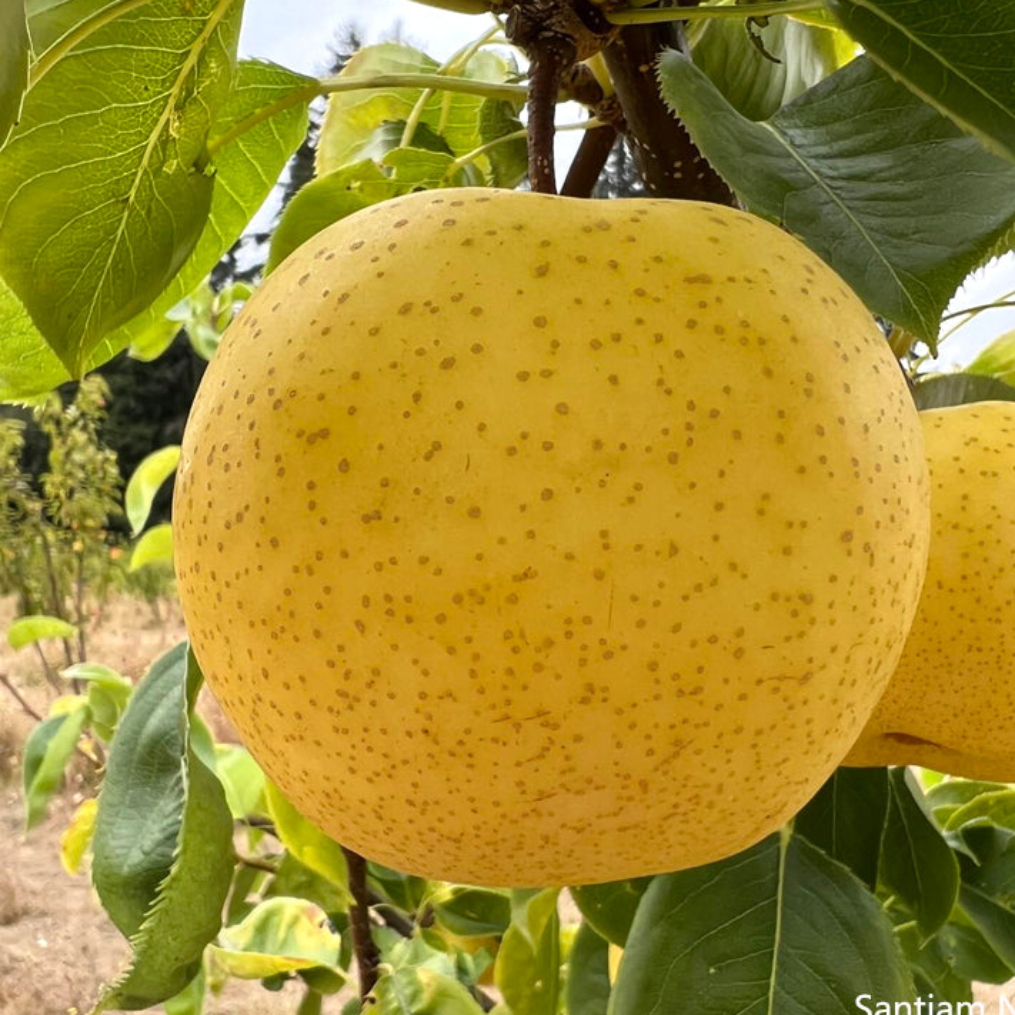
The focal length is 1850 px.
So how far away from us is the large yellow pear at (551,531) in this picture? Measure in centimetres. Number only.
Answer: 21.8
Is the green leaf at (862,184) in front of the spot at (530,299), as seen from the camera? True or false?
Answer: False.
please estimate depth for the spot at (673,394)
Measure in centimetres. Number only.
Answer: 22.2
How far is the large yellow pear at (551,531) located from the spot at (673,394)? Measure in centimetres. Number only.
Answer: 2.2
